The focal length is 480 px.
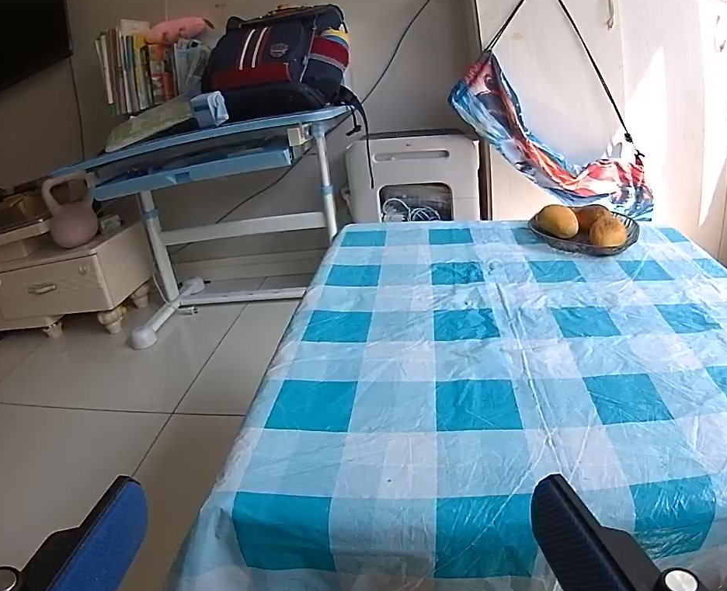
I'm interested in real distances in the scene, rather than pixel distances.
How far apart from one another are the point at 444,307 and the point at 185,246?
1463mm

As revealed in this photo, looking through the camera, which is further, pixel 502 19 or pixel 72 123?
pixel 72 123

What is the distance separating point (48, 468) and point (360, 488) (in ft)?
3.295

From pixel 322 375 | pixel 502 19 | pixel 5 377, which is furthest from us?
pixel 5 377

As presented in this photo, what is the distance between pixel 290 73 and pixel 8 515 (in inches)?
46.02

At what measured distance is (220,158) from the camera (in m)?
1.095

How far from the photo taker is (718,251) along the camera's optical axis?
126.2 cm

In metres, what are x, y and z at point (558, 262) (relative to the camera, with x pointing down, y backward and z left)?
(-0.042, -0.523, -0.225)

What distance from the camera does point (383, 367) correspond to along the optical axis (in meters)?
0.361

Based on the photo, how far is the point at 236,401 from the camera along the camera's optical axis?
3.521 ft

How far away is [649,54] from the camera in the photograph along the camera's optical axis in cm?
104.9

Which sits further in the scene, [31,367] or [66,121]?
[66,121]

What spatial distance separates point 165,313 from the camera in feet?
4.879

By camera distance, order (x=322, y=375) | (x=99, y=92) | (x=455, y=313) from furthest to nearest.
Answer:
(x=99, y=92) > (x=455, y=313) > (x=322, y=375)

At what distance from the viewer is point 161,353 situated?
4.319 ft

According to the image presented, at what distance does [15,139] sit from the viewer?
156.6 centimetres

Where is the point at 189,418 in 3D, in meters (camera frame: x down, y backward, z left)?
(0.278, -1.028, 0.400)

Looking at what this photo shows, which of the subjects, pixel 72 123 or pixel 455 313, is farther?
pixel 72 123

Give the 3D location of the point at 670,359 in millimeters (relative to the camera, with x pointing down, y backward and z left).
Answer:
(44, -328, -250)

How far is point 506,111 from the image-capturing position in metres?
1.143

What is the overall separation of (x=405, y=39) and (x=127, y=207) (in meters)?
1.096

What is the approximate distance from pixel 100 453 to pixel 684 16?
75.96 inches

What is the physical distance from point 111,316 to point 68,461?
2.121 feet
